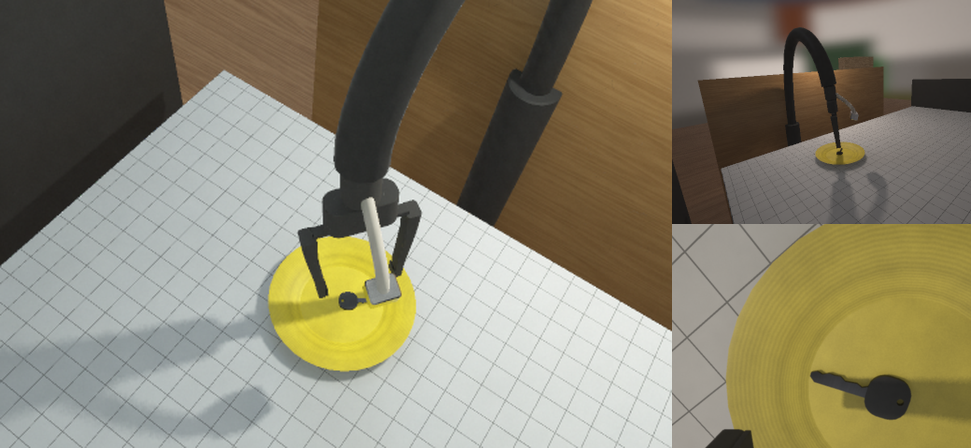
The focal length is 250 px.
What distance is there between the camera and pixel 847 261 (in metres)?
0.12

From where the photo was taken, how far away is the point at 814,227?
13.4cm

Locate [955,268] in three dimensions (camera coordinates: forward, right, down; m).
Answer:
(0.111, 0.062, -0.032)

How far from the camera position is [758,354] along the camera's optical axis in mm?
139

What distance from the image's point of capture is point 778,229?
13.9cm

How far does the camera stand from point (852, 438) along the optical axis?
0.477 feet

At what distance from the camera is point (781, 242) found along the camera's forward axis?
0.14m

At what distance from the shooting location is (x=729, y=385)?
0.468ft

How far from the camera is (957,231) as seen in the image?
10.6 centimetres

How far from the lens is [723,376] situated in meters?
0.16
